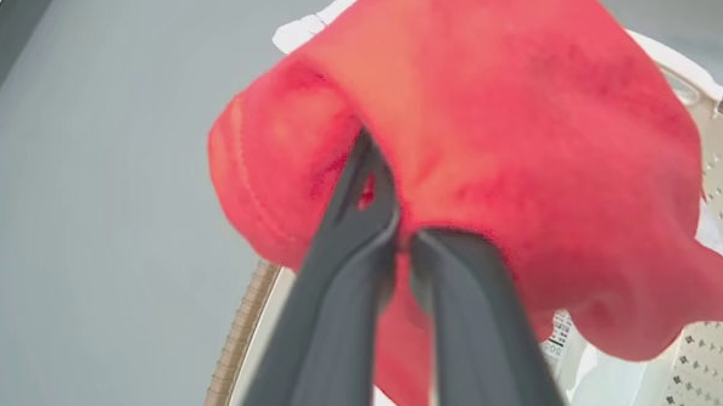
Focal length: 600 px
the spot at (203, 321) distance from lens (cm): 50.1
greater camera distance (the spot at (620, 400), the spot at (345, 270)): spot at (620, 400)
d(the spot at (352, 247), the spot at (203, 321)) (cm): 44.8
the spot at (190, 357) distance from lens (cm): 50.0
